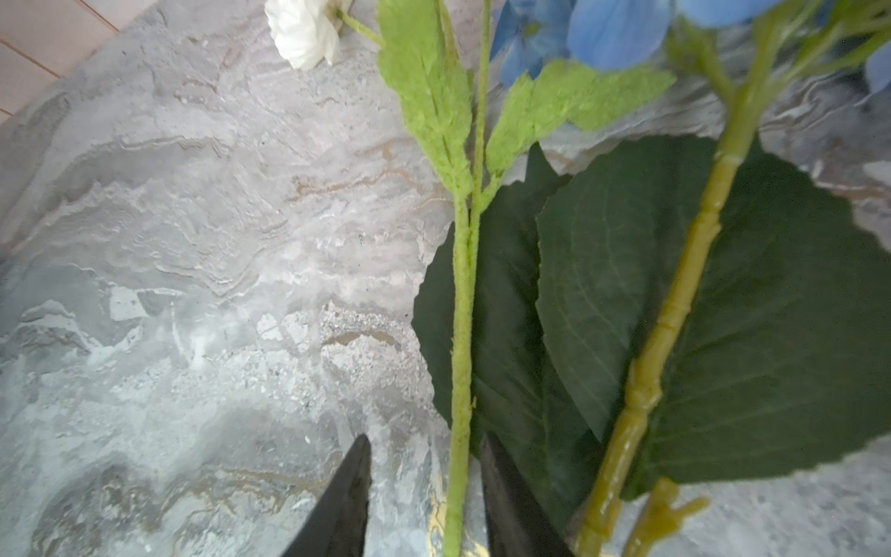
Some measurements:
Question: To slide the hydrangea leaf near (602, 288) away from the centre of the photo, which side of it should I push, right or left?
Answer: Left

Question: Scanning the image column by column from left to right, which do you reach first, the hydrangea leaf near (602, 288) or the thin stem near (462, 314)?
Answer: The thin stem

